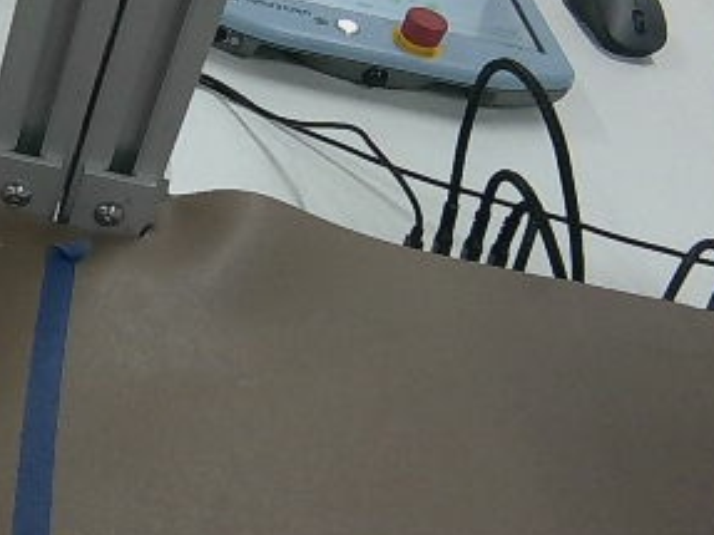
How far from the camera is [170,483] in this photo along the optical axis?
33.5 centimetres

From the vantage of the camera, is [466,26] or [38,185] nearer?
[38,185]

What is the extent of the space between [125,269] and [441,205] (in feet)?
1.078

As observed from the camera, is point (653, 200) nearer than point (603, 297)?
No

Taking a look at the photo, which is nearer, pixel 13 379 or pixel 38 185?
pixel 13 379

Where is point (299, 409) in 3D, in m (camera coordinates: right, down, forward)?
(-0.019, 0.046, 0.378)

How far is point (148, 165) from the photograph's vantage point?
38.5 cm

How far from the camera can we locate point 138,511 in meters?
0.323

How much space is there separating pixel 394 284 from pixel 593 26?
58.2 cm

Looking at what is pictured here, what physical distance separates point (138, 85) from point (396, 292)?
5.21 inches

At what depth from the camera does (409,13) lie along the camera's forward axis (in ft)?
2.473

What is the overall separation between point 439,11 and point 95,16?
508 mm

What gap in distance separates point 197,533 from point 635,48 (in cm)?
71.9

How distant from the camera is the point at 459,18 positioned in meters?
0.824

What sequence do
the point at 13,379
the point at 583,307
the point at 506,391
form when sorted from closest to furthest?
the point at 13,379, the point at 506,391, the point at 583,307

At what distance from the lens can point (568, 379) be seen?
444mm

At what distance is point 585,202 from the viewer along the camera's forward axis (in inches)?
29.83

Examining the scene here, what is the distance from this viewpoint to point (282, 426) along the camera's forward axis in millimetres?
369

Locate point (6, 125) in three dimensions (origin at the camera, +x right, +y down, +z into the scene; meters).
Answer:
(-0.114, -0.046, 0.365)

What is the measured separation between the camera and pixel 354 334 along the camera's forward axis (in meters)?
0.416

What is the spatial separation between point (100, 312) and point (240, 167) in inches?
11.14

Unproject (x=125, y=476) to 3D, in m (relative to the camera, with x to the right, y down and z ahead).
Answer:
(-0.066, 0.060, 0.330)

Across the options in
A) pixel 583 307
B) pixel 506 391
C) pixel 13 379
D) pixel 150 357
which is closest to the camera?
pixel 13 379
